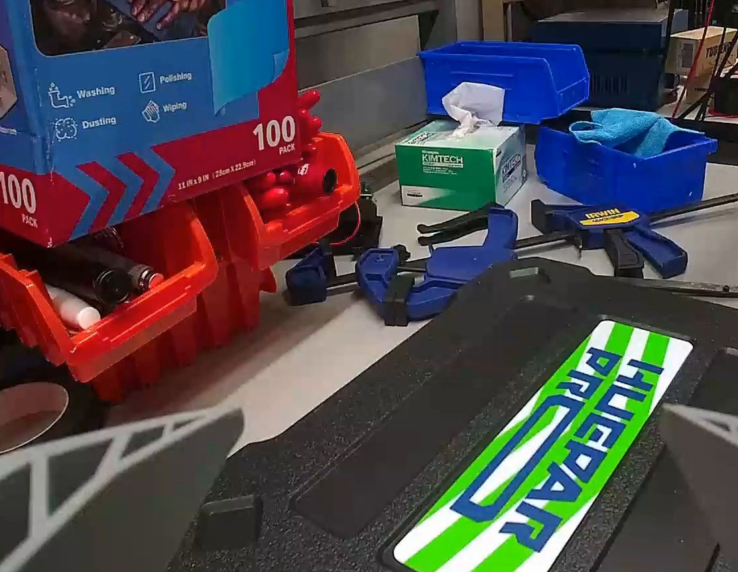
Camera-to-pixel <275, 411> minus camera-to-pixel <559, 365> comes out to 0.182 m.
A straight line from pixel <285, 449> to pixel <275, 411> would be 0.207 m long.
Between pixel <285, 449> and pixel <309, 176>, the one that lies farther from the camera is pixel <309, 176>.
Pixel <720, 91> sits 0.897 m from the camera.
